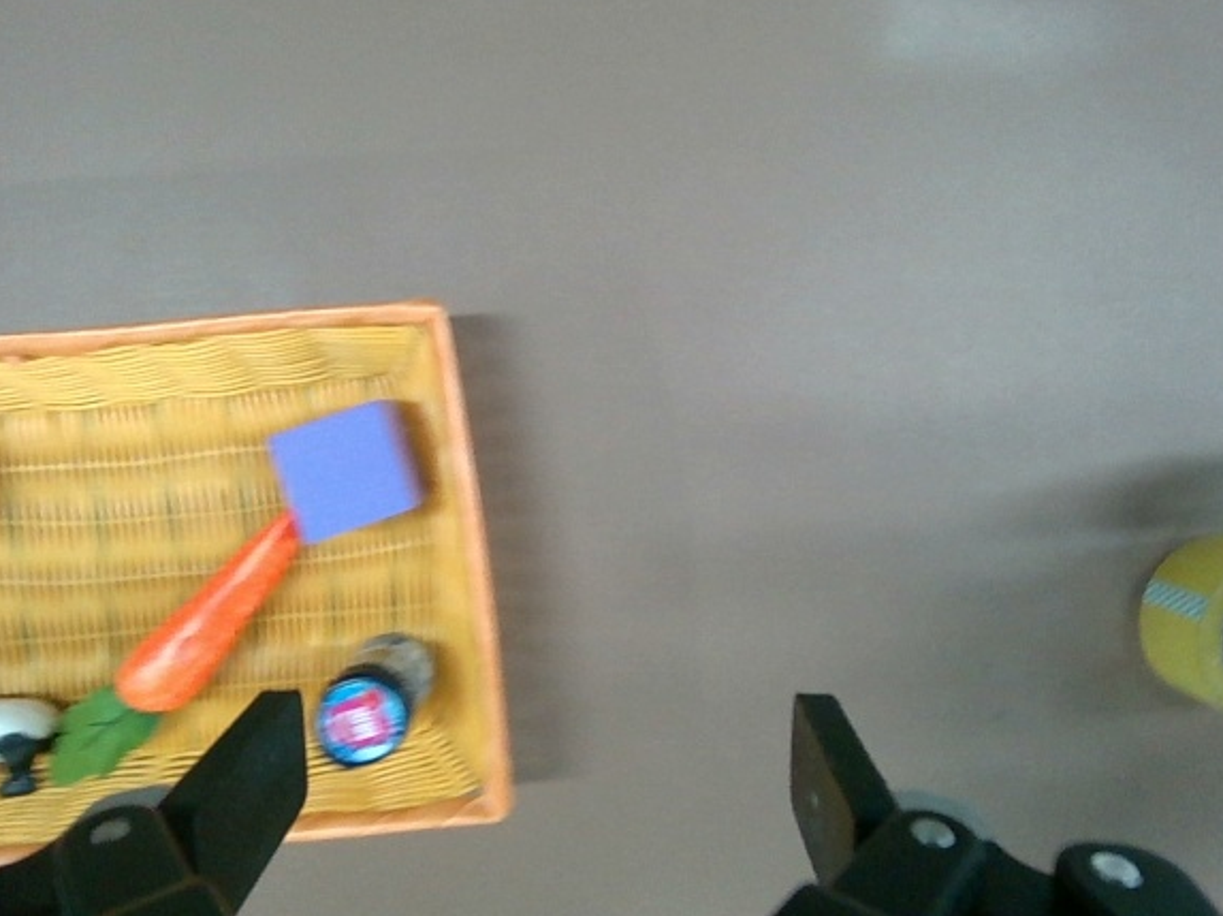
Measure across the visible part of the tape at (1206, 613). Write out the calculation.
Real size ≈ 10.0 cm
Opposite edges: (1208, 539), (1208, 703)
Apparent size = 703 - 539 = 164 px
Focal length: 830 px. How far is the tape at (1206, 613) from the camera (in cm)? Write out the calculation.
Depth = focal length × real size / apparent size = 830 × 10.0 / 164 = 50.6 cm
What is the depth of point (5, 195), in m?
0.483
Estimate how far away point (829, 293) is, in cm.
51.1
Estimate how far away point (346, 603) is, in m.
0.496
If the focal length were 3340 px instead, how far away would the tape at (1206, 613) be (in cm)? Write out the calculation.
Depth = focal length × real size / apparent size = 3340 × 10.0 / 164 = 203.7 cm
